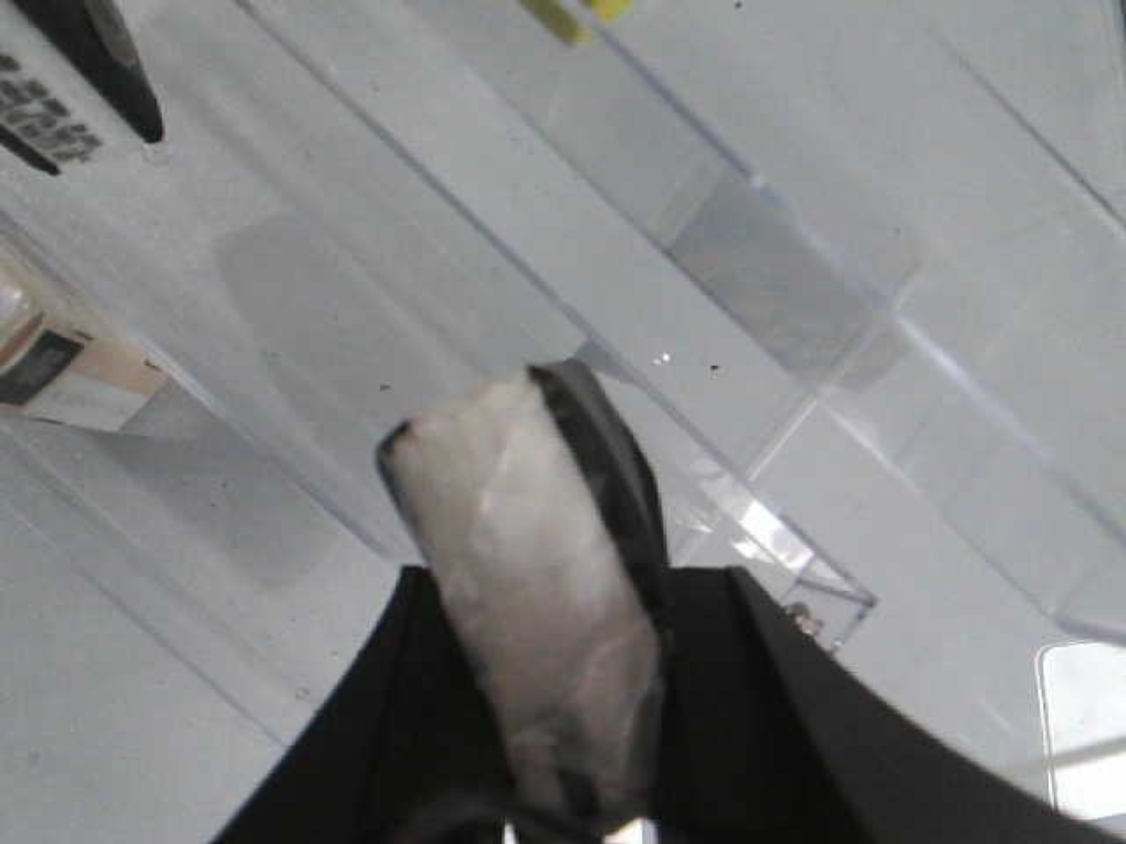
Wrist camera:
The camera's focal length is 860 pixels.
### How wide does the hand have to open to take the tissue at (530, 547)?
2.5 cm wide.

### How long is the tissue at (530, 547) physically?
I'd guess 4.6 cm.

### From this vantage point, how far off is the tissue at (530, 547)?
About 9.4 cm from the camera.

